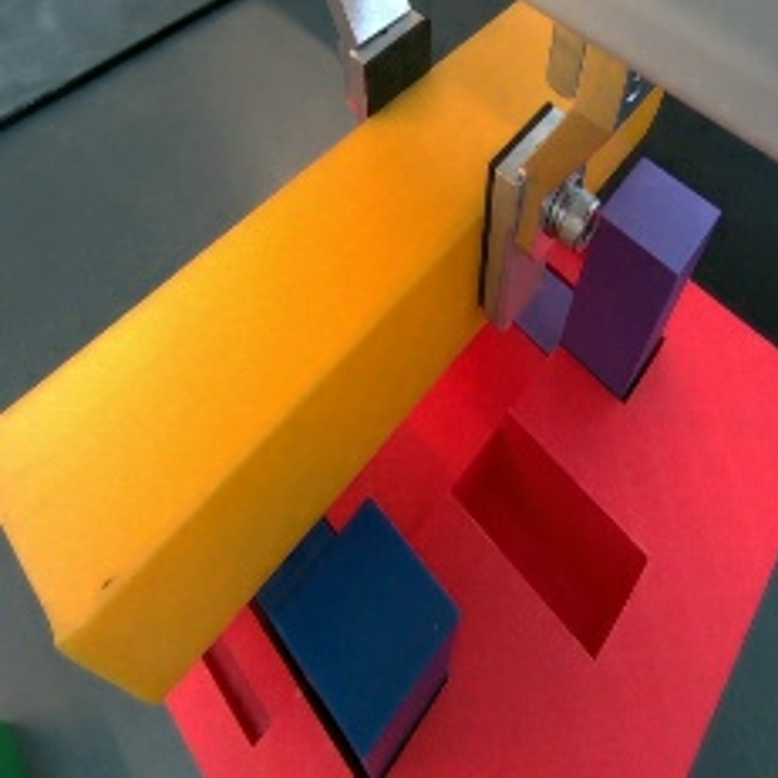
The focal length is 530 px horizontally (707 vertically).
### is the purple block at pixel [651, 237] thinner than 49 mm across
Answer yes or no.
Yes.

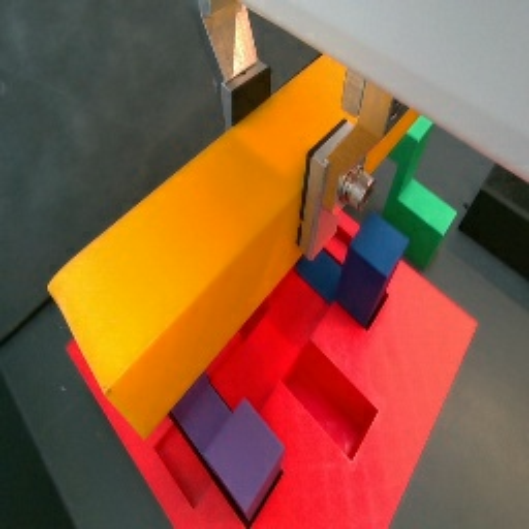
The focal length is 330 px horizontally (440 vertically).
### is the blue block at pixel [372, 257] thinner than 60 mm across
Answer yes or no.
Yes.

